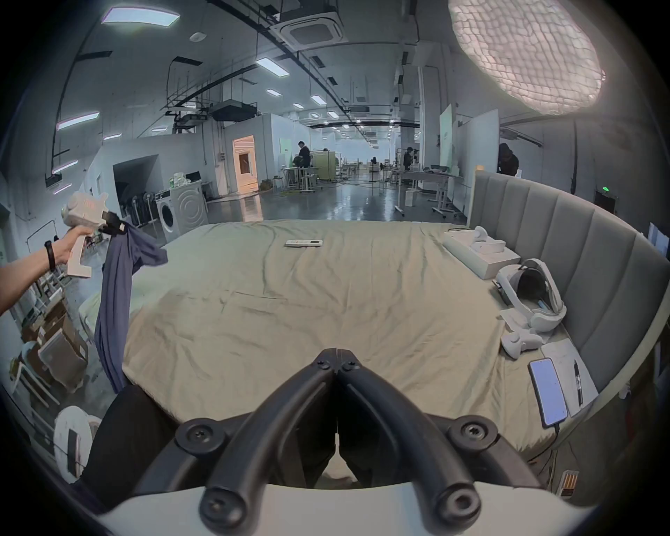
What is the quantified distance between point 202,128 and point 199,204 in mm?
5922

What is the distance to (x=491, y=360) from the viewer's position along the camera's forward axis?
0.981ft

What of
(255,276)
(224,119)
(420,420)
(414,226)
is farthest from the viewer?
(224,119)

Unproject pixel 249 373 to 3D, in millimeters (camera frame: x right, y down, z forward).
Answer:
(-162, 200, 323)

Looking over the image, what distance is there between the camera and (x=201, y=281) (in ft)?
2.00

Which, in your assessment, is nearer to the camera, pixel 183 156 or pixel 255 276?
pixel 255 276

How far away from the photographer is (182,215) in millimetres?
2206

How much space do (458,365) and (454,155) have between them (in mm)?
4118

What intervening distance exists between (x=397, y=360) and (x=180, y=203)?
3.08 m

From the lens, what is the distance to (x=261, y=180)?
21.743 feet

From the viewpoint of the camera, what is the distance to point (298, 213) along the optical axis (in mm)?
3605

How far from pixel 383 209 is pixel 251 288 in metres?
3.37

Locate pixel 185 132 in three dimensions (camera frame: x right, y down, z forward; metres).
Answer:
(-5.566, -5.074, 4.851)

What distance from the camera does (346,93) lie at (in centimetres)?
534.0

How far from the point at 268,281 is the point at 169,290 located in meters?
0.40

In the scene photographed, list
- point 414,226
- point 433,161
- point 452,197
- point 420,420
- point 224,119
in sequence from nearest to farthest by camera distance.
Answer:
point 420,420, point 414,226, point 452,197, point 433,161, point 224,119

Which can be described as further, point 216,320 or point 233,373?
point 216,320

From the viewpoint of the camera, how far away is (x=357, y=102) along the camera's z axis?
548.3 cm

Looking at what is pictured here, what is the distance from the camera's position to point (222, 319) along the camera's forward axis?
0.45 m

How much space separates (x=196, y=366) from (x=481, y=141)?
3.73 metres

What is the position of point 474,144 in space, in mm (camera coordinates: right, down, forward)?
(2314, -2057, 2334)

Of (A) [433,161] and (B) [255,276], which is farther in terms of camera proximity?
(A) [433,161]

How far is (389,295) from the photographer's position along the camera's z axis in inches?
20.61
